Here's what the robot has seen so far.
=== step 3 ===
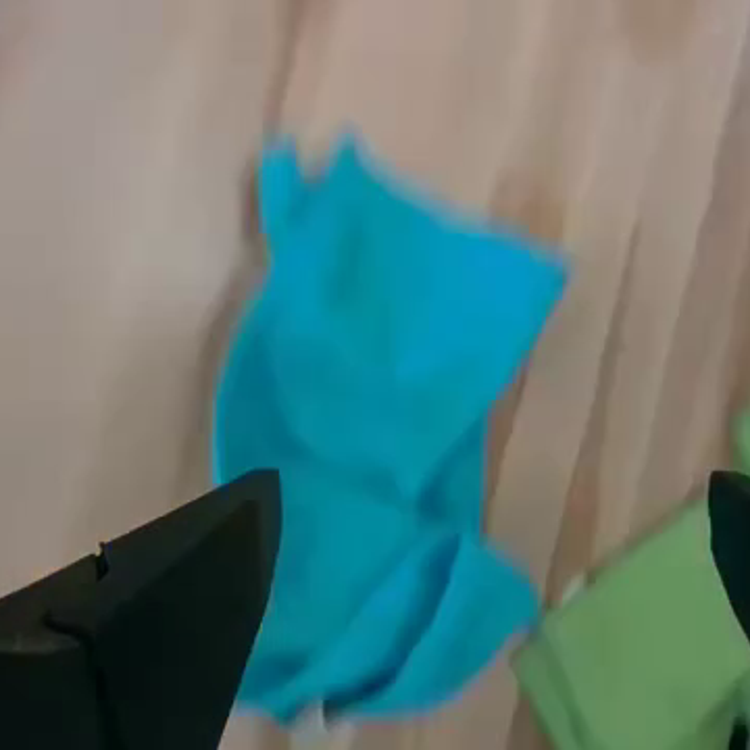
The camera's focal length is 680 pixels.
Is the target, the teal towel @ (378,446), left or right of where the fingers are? left
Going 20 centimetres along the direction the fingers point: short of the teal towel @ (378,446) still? no
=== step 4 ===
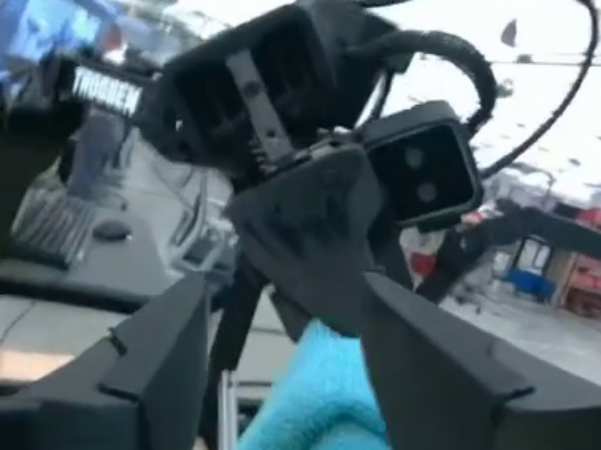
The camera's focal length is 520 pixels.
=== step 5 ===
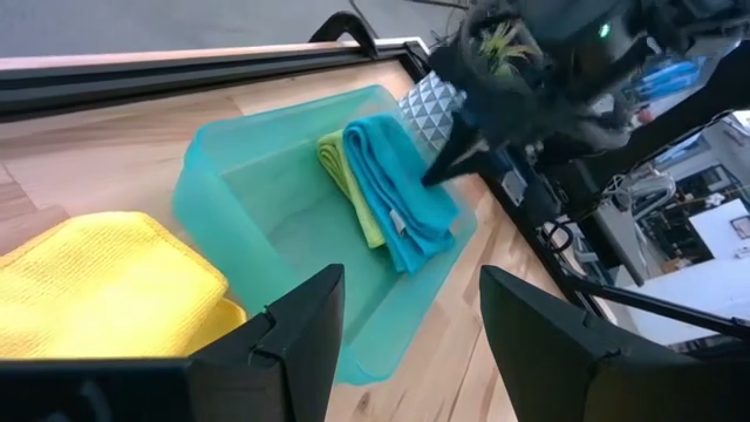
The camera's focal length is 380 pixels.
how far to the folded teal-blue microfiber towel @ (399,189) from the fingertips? roughly 26 centimetres
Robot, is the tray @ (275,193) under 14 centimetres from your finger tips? no
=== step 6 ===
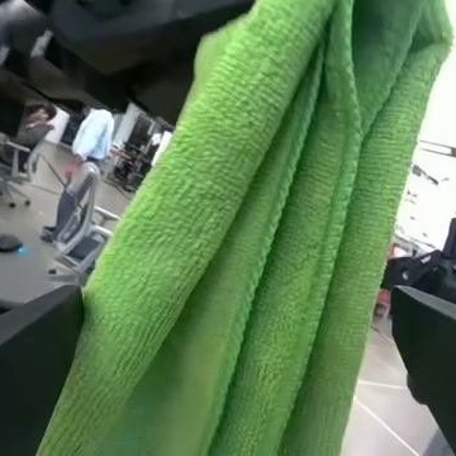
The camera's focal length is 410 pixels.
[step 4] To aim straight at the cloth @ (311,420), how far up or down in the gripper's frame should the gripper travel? down by 5 centimetres
